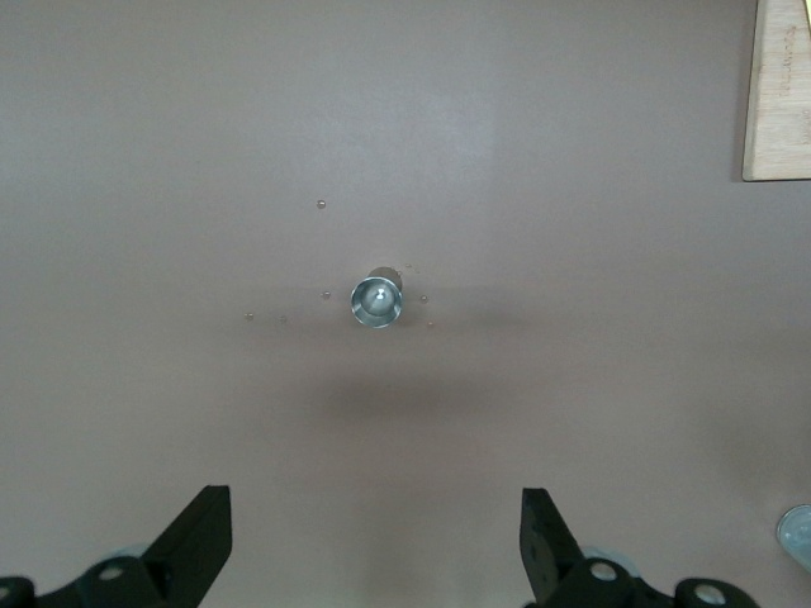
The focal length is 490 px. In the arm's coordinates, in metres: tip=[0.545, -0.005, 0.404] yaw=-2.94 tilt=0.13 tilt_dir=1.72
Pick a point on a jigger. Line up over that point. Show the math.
Jigger: at (376, 300)
Spot straight below the gripper: (401, 305)
Error right in the picture ≈ -0.023 m
Error up in the picture ≈ 0.005 m
Picture right, in the arm's axes = (cos(yaw), sin(yaw)) = (cos(-2.94), sin(-2.94)) = (-0.980, -0.200)
Picture up, in the arm's axes = (-sin(yaw), cos(yaw)) = (0.200, -0.980)
Move = error right × picture right + error up × picture up = -0.023 × (-0.980, -0.200) + 0.005 × (0.200, -0.980) = (0.024, 0.000) m
Goal = tip + move = (0.545, -0.005) + (0.024, 0.000) = (0.569, -0.005) m
Distance to move = √(0.024² + 0.000²) = 0.024 m
Lined up before the move (within 0.02 m)? 0.024 ≥ 0.02, so no
